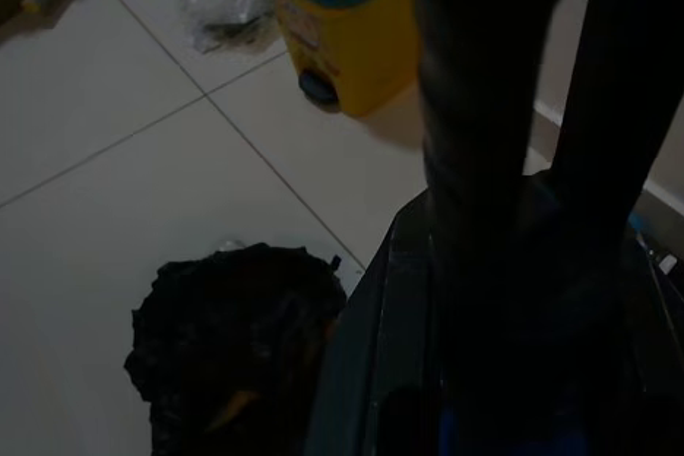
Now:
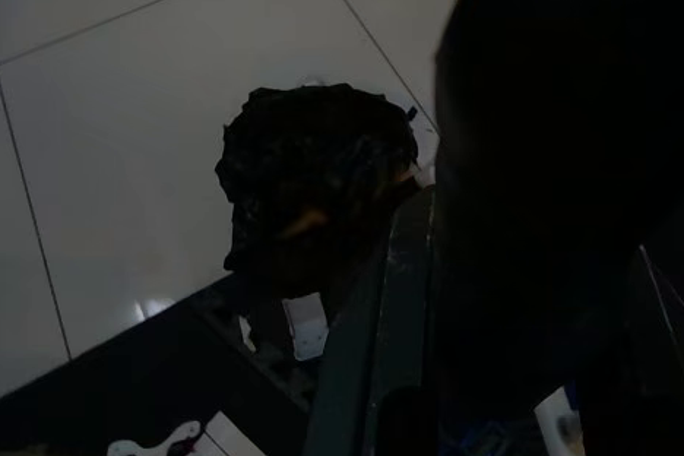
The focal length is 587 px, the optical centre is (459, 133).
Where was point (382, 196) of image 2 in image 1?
[315, 359]
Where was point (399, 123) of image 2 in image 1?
[324, 276]
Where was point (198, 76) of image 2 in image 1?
[101, 256]
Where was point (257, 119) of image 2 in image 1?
[168, 298]
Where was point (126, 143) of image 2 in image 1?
[20, 349]
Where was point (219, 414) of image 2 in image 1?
out of view
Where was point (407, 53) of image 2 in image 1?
[324, 194]
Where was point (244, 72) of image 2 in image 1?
[153, 243]
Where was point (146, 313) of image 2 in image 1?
out of view
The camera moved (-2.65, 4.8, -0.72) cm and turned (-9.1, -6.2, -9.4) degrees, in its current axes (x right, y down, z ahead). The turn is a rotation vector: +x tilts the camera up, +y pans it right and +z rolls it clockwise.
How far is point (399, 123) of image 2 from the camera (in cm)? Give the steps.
Match in image 1: (324, 276)
Lens distortion: small
Without the rotation = (324, 276) rotated by (9.1, 6.2, 9.4) degrees = (379, 161)
Disparity in y = 161 - 123 = 38 px
Pixels from centre = 161 - 133 = 28 px
Depth = (focal length * move down - pixels from centre * move ahead) / disparity = (587 * 4.8 - 28 * (-0.72)) / 38 = (2817.6 - (-20.16)) / 38 = 2837.76 / 38 = 74.7 cm
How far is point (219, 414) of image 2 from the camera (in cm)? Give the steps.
Match in image 1: out of view, so can't triangulate
Estimated depth: about 64.2 cm
